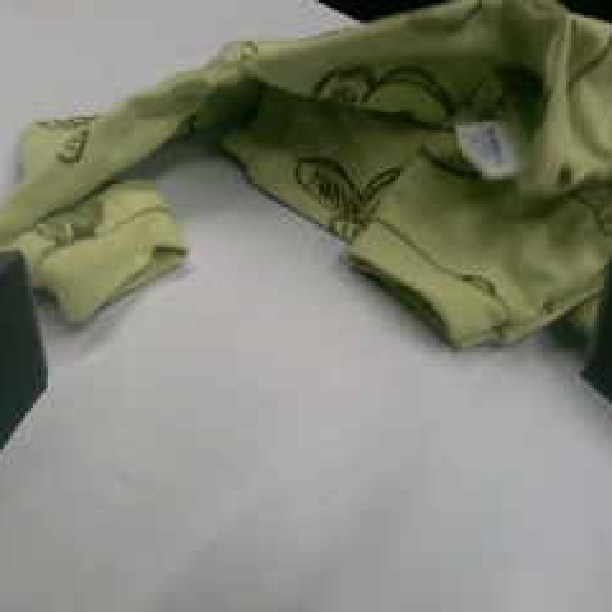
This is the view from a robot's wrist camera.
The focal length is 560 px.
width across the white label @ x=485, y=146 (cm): 2
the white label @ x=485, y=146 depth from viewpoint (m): 0.22
